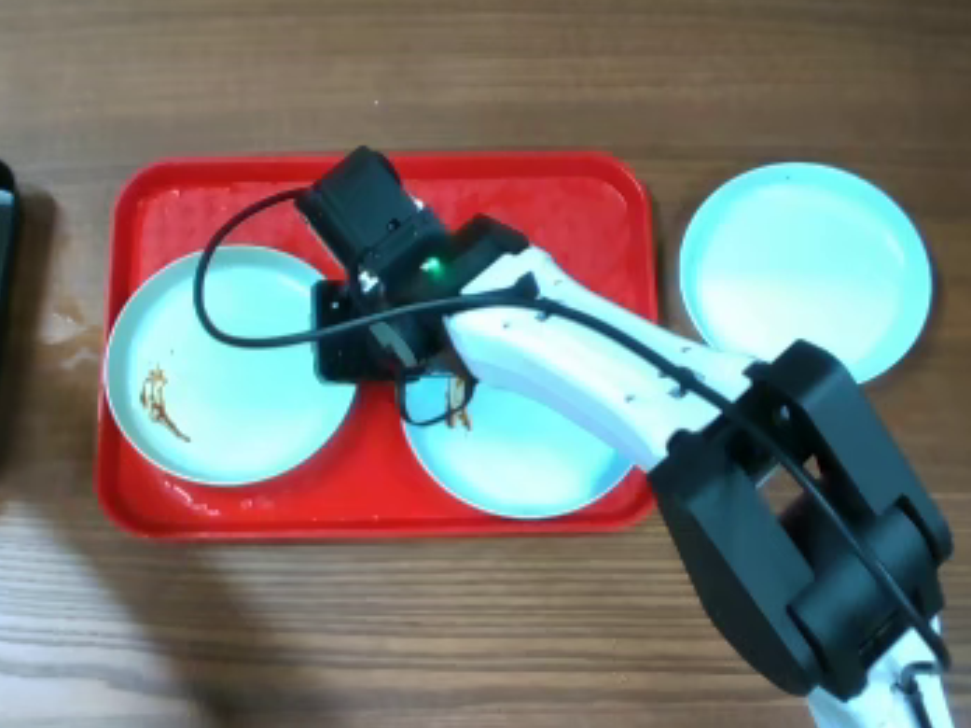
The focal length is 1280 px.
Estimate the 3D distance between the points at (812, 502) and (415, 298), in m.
0.229
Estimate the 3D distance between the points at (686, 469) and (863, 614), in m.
0.100
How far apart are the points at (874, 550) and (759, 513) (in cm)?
5.9
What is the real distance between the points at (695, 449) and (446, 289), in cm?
19.2
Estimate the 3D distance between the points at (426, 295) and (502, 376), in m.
0.057
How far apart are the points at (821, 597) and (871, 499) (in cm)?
4.5
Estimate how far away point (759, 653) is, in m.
0.549
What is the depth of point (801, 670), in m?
0.518
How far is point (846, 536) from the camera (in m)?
0.529
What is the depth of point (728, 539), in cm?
50.1
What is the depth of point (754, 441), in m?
0.539
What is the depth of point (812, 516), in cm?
54.0
